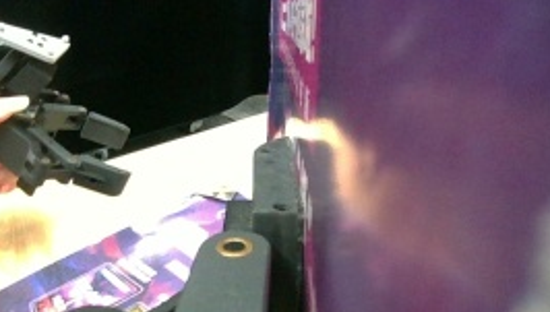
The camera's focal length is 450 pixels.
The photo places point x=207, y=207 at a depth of 0.4 metres.
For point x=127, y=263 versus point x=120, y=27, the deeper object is point x=120, y=27.
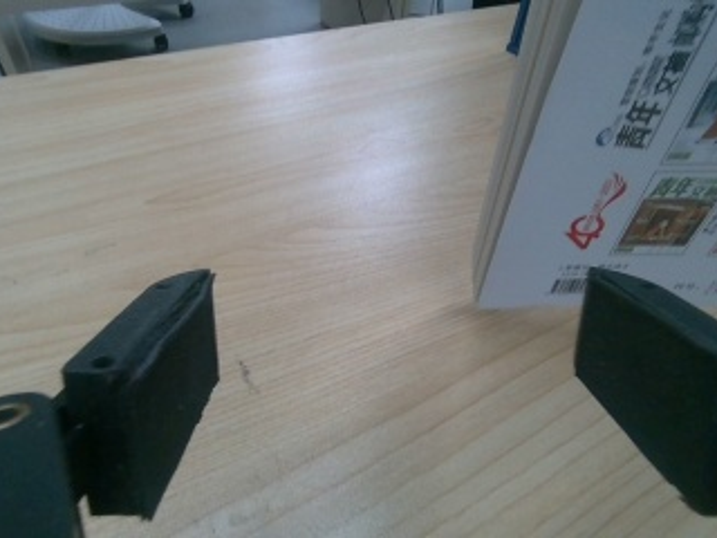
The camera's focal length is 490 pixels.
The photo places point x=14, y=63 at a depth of 1.1 metres.
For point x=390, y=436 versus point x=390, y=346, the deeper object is point x=390, y=346.
